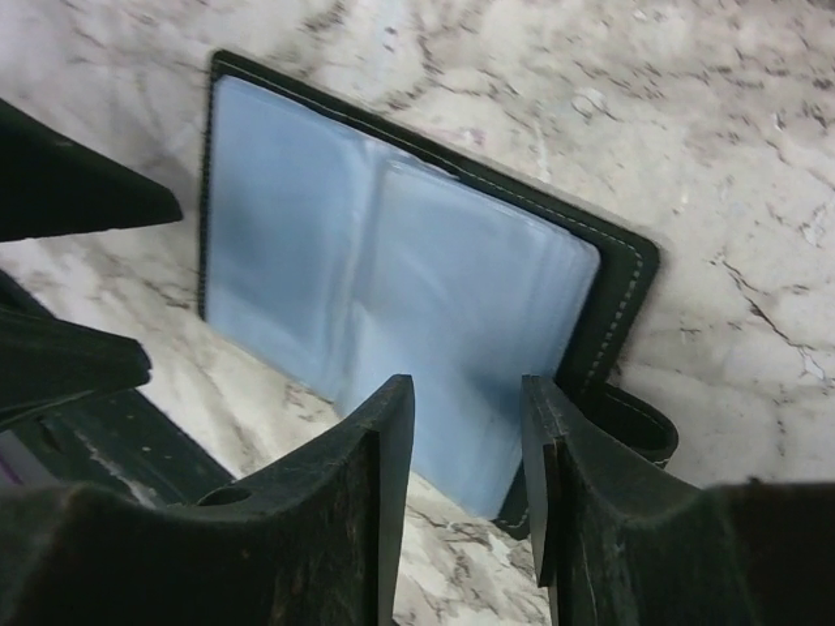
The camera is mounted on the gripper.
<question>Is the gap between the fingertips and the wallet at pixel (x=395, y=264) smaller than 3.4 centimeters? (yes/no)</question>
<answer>No.</answer>
